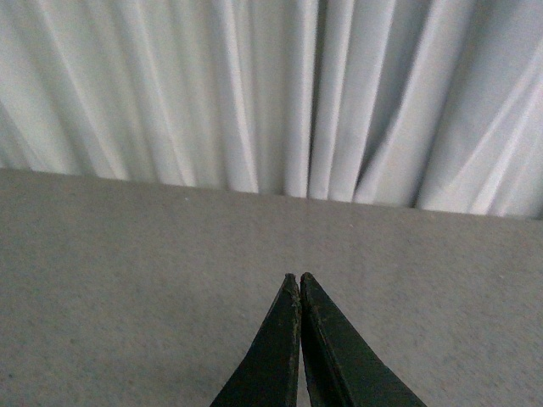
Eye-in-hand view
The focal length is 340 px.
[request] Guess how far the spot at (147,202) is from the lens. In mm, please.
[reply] 581mm.
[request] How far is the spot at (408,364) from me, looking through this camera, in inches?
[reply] 13in.
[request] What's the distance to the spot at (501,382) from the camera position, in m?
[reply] 0.31m.
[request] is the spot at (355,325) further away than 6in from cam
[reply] Yes.
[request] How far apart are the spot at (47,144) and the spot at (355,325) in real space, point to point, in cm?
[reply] 64cm.
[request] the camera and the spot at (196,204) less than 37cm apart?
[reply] No.
